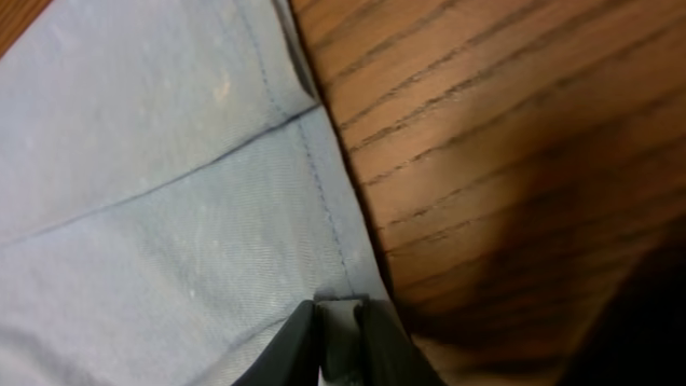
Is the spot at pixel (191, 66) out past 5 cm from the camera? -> yes
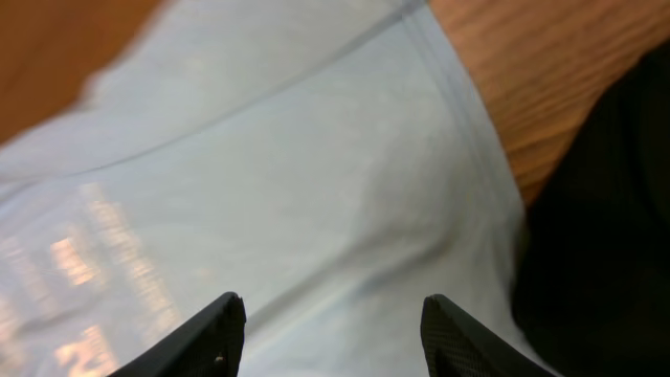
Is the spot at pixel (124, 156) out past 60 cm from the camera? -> no
